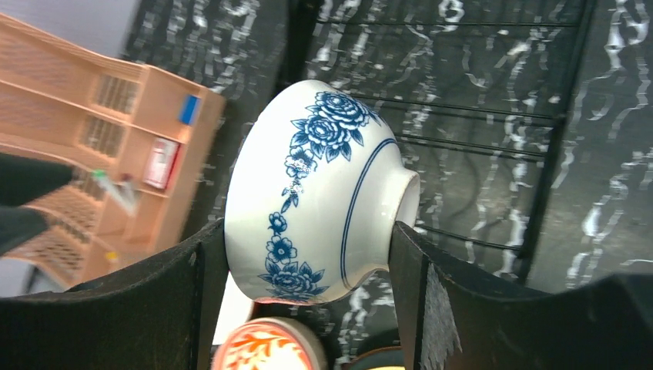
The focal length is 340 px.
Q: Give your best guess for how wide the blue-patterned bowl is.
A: 0.07 metres.
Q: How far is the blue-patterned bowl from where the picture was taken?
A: 0.12 metres.
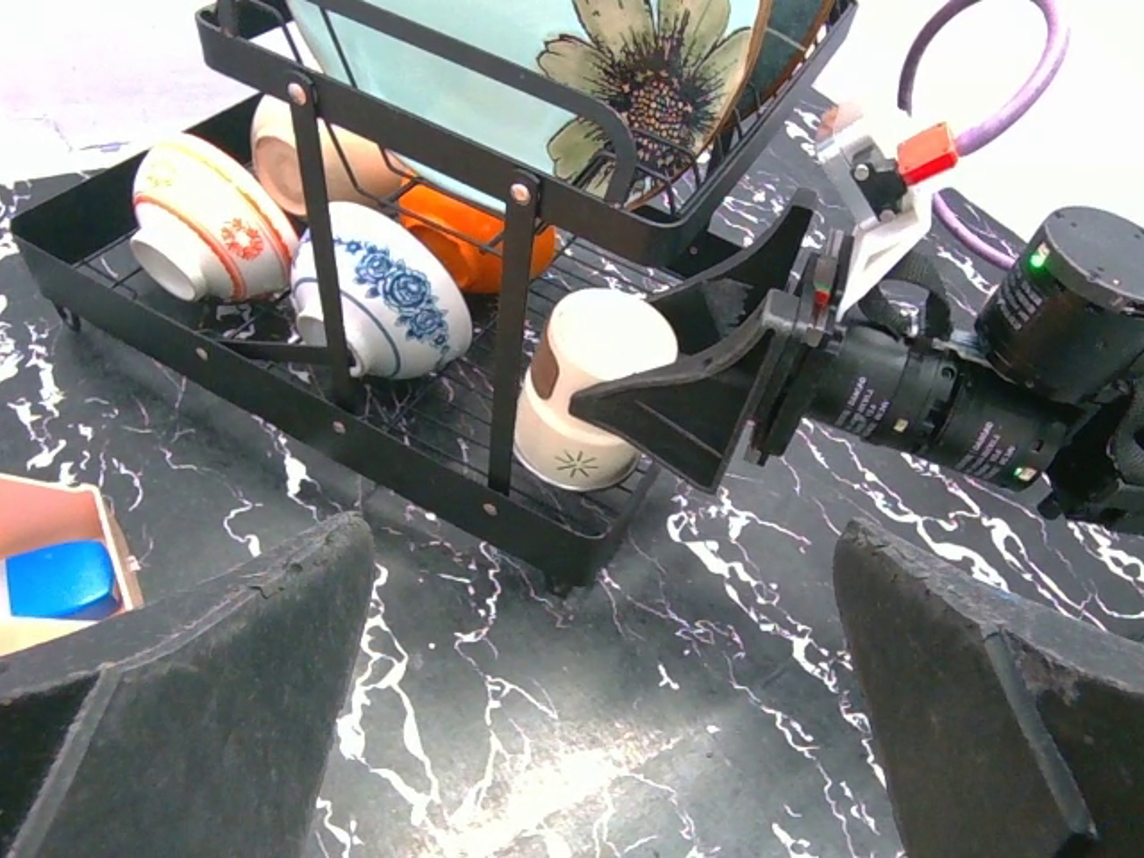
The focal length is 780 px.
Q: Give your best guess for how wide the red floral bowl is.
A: 0.09 metres.
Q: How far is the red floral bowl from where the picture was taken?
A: 0.45 metres.
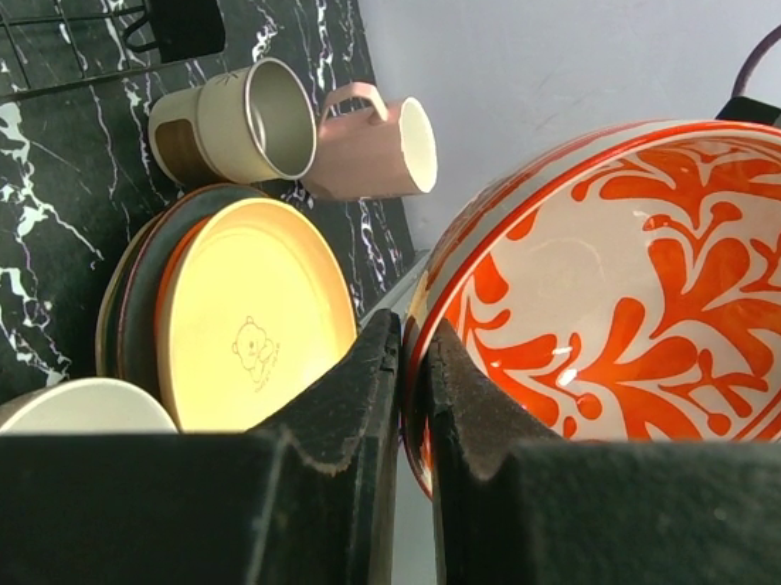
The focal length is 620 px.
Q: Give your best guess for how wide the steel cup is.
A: 0.07 metres.
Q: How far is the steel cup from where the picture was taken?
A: 0.36 metres.
